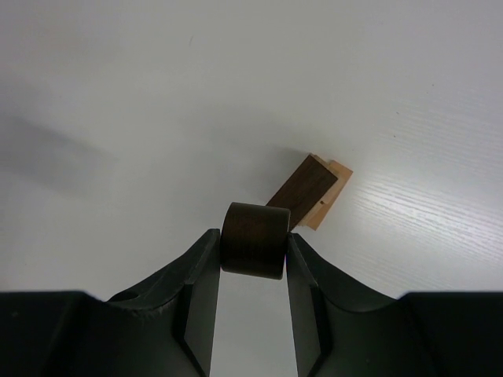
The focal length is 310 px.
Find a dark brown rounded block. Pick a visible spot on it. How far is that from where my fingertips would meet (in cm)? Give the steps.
Where the fingertips would meet: pixel (251, 237), depth ≈ 14.9 cm
Dark brown rounded block: pixel (255, 229), depth ≈ 14.0 cm
Ahead = object depth − fingertip depth = 14.0 − 14.9 = -0.9 cm
Right of the fingertips ≈ 0.2 cm
Down from the fingertips ≈ -0.5 cm
Straight-line distance = √(ahead² + right² + down²) = √((-0.9)² + 0.2² + (-0.5)²) = 1.0 cm
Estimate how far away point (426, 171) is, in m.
0.313
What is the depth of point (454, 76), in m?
0.303
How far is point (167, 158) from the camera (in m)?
0.392
